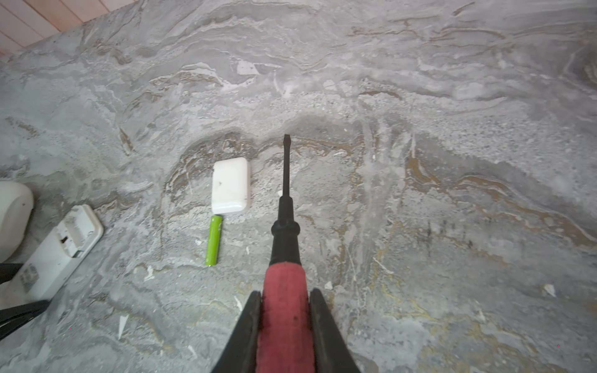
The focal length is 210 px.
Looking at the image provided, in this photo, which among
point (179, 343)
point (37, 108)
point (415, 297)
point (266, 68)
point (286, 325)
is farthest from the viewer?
point (37, 108)

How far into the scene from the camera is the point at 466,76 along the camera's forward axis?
0.19 m

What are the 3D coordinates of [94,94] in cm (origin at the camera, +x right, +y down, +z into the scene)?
(-30.1, -13.2, 33.2)

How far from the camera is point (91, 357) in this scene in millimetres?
203

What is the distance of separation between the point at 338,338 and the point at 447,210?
0.15 metres

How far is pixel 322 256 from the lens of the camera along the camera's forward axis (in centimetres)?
17.7

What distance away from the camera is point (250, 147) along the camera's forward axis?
228mm

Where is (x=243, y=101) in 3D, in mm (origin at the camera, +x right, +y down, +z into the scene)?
(-48, -91, 249)

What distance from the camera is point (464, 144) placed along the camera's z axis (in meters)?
0.17

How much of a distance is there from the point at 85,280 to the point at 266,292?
265 millimetres

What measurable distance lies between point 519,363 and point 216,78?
0.36 metres

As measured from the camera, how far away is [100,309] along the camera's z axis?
0.22 meters

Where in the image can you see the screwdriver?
(286, 206)

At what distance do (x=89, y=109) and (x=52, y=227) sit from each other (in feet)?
0.55

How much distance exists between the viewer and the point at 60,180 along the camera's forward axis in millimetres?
292

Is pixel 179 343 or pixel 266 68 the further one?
pixel 266 68

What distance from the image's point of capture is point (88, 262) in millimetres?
238

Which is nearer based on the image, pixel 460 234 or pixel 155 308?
pixel 460 234
